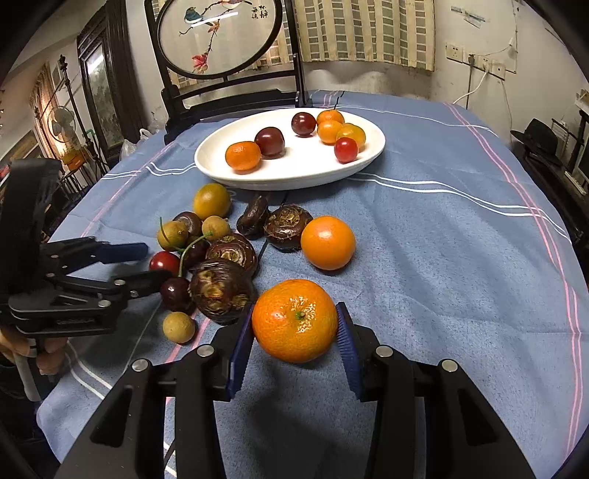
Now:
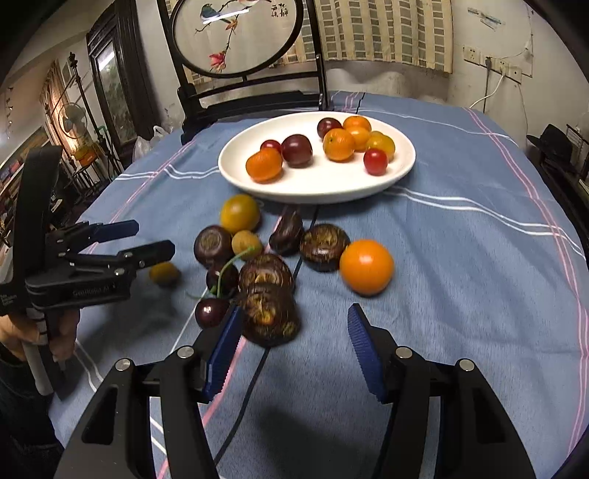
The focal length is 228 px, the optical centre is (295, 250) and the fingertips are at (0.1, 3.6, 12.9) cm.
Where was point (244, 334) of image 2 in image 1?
[202, 311]
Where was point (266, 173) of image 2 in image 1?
[238, 164]
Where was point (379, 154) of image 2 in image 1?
[349, 143]
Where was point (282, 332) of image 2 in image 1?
[234, 305]
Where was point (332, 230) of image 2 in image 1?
[295, 211]
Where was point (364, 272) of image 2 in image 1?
[324, 246]
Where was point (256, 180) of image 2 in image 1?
[229, 171]
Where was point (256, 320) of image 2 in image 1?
[207, 294]
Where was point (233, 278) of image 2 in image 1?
[198, 258]
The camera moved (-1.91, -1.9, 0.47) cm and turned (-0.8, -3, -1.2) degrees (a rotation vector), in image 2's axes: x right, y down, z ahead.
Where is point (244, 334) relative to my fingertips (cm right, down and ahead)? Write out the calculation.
Match in image 1: (202, 311)
Lens distortion: small
Without the rotation = (202, 311) rotated by (0.8, 3, 1.2) degrees = (215, 305)
Shift in x = 215 - 244 = -29 px
Pixels from centre = 215 - 295 = -80 px
Depth = (focal length * move right - pixels from centre * move ahead) / shift = (228 * (-1.91) - (-80) * 0.47) / (-29) = (-435.48 - (-37.6)) / (-29) = -397.88 / (-29) = 13.7 cm
Right of the camera ≈ -3.3 cm
Down from the camera ≈ 5.4 cm
Offset = (right, down, depth) - fingertips = (-3.3, 5.4, 13.7) - (0.1, 3.6, 12.9) = (-3.4, 1.8, 0.8) cm
Is that point where the fingertips would close? no
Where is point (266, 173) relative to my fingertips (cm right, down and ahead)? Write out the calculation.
Match in image 1: (238, 164)
Lens distortion: too large to triangulate
Depth ≈ 24.4 cm
Right of the camera ≈ -3.3 cm
Down from the camera ≈ -8.7 cm
Offset = (right, down, depth) - fingertips = (-3.3, -8.7, 24.4) - (0.1, 3.6, 12.9) = (-3.4, -12.3, 11.5) cm
Is that point where the fingertips would close? no
